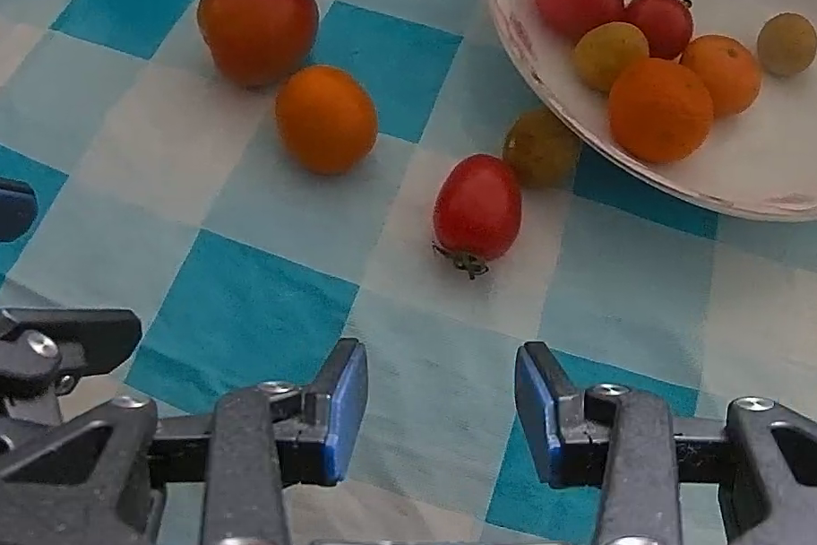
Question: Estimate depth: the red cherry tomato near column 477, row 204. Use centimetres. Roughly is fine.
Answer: About 20 centimetres.

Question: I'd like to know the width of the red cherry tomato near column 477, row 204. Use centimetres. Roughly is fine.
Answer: About 3 centimetres.

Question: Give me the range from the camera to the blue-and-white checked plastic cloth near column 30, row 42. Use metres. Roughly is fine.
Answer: About 0.24 metres.

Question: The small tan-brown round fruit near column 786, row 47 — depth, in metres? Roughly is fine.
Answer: About 0.25 metres.

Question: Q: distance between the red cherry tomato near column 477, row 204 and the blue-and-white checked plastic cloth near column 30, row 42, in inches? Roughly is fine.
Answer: About 8 inches.

